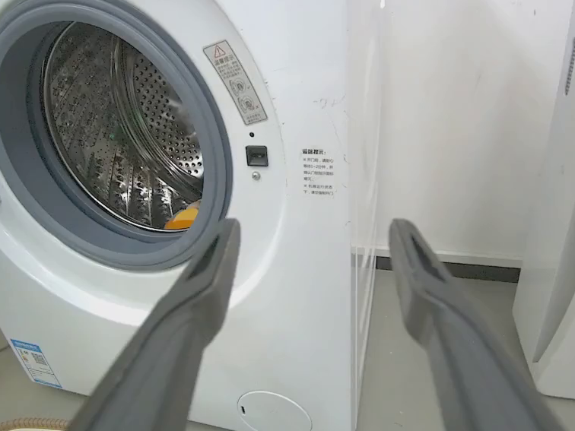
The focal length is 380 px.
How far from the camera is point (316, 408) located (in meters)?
0.519

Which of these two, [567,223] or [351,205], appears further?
[567,223]

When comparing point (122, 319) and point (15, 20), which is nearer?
point (15, 20)

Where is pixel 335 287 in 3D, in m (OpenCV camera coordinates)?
(0.054, 0.079, 0.411)

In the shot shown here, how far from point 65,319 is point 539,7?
94.9 centimetres

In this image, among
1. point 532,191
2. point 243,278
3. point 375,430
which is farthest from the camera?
point 532,191

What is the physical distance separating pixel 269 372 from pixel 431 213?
0.564 m

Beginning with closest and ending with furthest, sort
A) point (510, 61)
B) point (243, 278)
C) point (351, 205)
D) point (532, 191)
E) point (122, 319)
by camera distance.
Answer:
point (351, 205) → point (243, 278) → point (122, 319) → point (510, 61) → point (532, 191)

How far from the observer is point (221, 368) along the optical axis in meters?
0.532

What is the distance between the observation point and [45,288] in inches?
22.38

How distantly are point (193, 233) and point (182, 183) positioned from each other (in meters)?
0.440

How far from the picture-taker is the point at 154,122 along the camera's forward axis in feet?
2.518

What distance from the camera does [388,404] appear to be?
2.128 ft

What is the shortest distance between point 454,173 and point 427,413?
489 mm

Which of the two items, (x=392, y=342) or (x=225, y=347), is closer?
(x=225, y=347)

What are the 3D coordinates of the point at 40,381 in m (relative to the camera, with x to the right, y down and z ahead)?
(-0.464, 0.312, 0.721)

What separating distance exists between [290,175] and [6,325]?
60.9 centimetres

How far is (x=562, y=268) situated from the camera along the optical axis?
0.532 meters

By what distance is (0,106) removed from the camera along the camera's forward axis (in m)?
0.474

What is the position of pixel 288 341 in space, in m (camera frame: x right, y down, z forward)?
(0.002, 0.157, 0.470)

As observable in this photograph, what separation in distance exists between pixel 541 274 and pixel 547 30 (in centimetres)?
43.7

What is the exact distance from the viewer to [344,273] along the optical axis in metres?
0.399

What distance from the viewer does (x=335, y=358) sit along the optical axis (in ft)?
1.513
